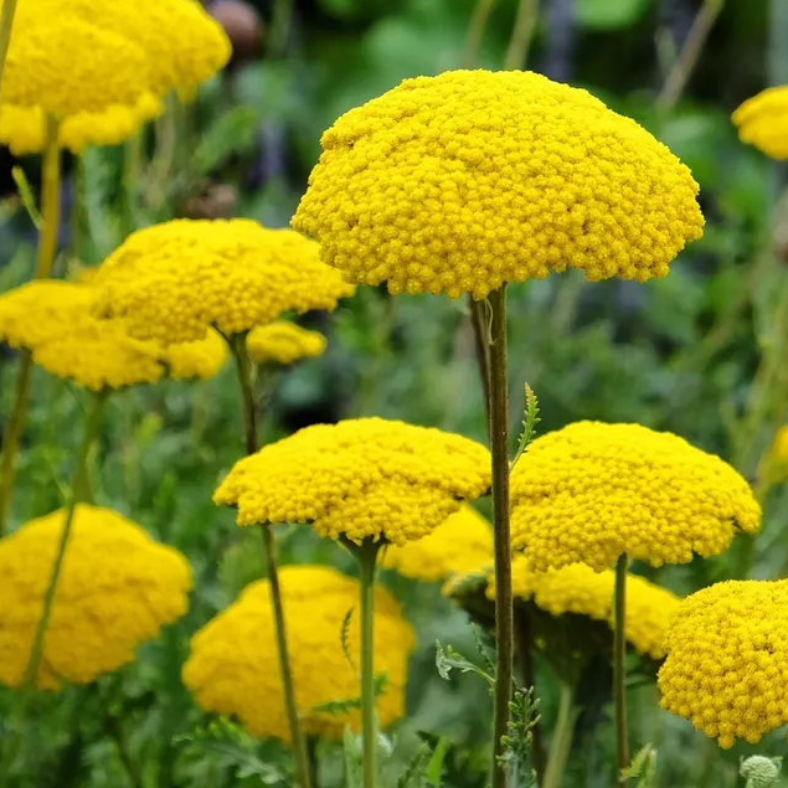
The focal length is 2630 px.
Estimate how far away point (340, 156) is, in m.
0.670
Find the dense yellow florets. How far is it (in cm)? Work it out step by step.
Position in the image: (493, 186)
Endpoints: (310, 183), (694, 190)
Size in pixels = sqrt((694 - 310)**2 + (190 - 183)**2) = 384 px
Real size ~ 9.4 cm
Depth = focal length * real size / size in pixels = 2630 * 9.4 / 384 = 64.4 cm
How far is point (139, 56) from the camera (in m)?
0.849
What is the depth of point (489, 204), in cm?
63.2
